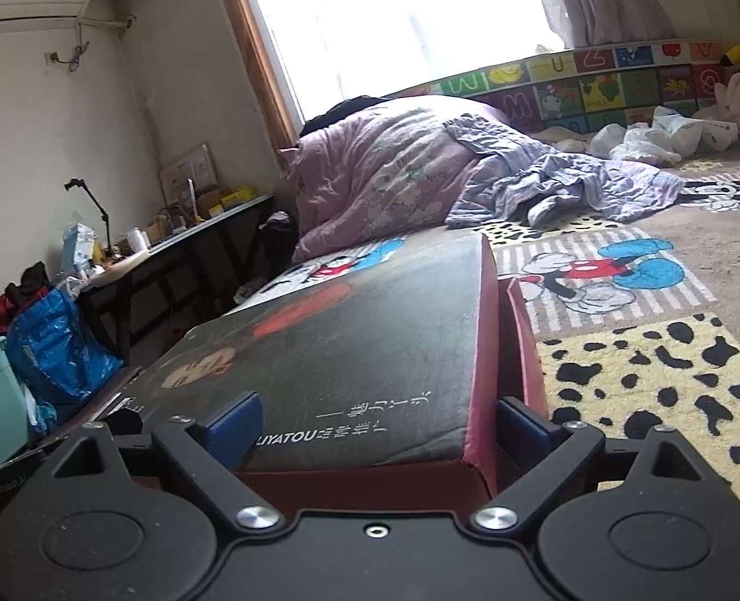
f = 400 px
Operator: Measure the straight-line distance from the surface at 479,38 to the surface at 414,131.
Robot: 25.3 in.
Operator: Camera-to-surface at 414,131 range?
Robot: 42.0 in.
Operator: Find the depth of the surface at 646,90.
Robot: 43.1 in.
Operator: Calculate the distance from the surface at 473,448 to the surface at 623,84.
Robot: 63.2 in.
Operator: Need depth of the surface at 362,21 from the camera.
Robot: 55.0 in.
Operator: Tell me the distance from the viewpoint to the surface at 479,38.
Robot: 50.2 in.
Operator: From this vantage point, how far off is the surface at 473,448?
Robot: 3.6 in.
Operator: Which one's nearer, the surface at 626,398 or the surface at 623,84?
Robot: The surface at 626,398.
